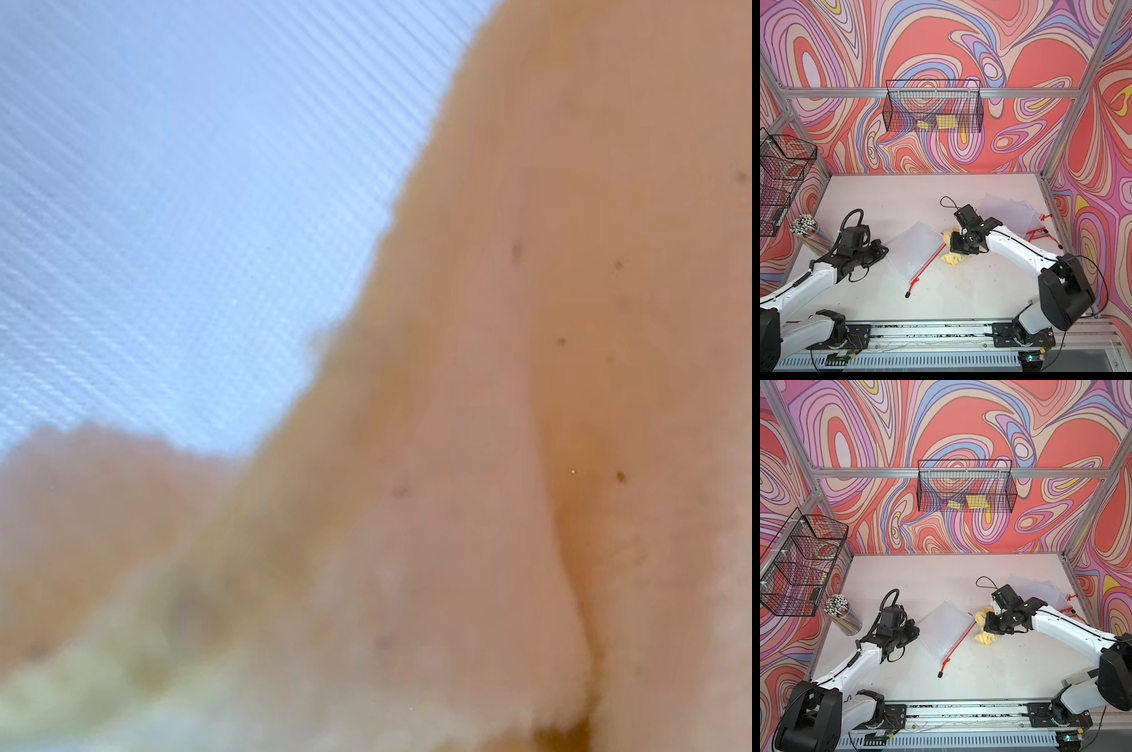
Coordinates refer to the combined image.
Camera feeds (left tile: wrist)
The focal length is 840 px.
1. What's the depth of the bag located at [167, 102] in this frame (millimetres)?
244
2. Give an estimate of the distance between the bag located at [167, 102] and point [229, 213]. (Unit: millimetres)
31
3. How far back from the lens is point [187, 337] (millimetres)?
259
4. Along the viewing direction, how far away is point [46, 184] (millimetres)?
282
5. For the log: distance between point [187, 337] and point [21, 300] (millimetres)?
69
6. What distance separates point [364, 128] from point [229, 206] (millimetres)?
48
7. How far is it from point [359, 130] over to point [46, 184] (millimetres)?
113
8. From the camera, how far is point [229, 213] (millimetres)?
239
